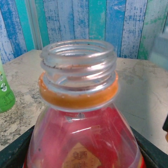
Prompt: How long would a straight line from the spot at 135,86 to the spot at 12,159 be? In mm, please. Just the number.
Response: 413

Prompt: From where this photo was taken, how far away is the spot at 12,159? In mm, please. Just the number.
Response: 58

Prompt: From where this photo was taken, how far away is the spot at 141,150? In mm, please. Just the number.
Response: 64

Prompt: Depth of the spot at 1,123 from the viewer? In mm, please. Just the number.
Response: 302

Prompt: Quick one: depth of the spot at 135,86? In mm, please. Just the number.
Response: 424

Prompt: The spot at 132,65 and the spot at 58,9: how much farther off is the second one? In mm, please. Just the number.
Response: 125

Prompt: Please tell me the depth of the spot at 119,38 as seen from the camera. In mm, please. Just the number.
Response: 649

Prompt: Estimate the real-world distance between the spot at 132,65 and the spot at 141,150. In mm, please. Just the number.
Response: 527

